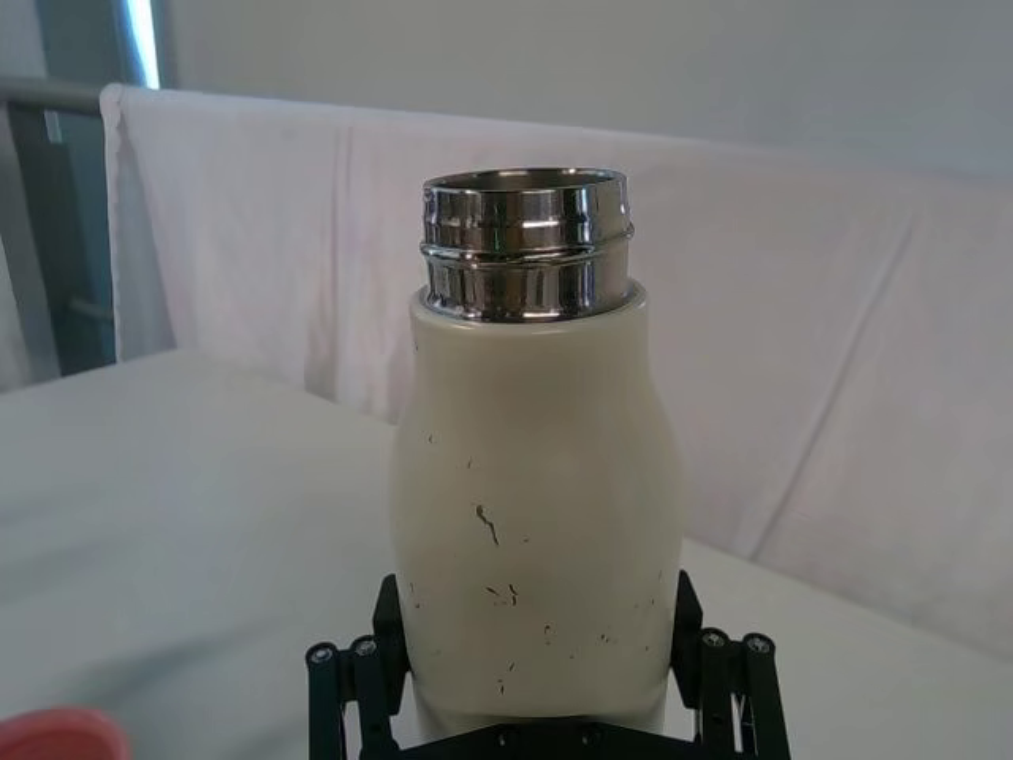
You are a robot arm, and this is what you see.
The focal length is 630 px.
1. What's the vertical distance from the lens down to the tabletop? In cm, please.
30.1 centimetres
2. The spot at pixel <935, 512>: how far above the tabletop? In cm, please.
7.0 centimetres
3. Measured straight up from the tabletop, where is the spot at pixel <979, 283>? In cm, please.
24.1 centimetres
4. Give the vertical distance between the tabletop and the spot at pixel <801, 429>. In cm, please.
10.5 centimetres
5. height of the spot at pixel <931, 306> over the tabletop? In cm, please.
22.0 centimetres
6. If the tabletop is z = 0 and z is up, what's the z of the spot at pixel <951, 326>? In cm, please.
20.9 centimetres
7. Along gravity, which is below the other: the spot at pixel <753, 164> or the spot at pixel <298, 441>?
the spot at pixel <298, 441>
